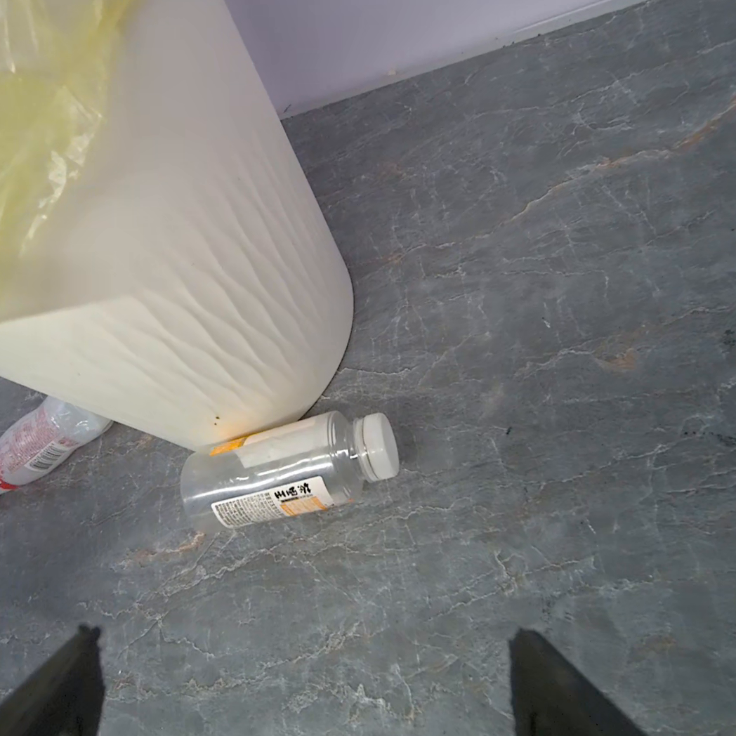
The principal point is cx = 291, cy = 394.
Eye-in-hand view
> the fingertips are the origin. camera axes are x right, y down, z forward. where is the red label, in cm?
(-24.3, 0.4, 34.2)
